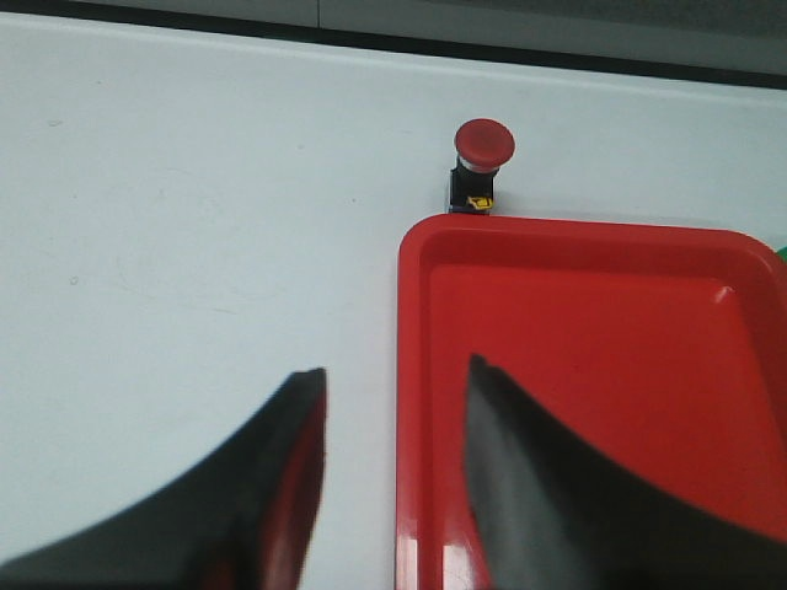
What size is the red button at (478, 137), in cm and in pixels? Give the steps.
Actual size ≈ 3.6 cm
Opposite edges: (465, 124), (503, 162)
Size in pixels = √((503 - 465)² + (162 - 124)²) = 54 px
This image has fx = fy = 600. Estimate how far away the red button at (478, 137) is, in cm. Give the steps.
Distance from the camera = focal length × actual size / size in pixels = 600 × 3.6 / 54 = 40.0 cm
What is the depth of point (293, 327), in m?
0.385
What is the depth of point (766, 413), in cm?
38.2
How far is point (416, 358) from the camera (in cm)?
34.9
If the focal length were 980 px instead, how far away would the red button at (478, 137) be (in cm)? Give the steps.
Distance from the camera = focal length × actual size / size in pixels = 980 × 3.6 / 54 = 65.3 cm
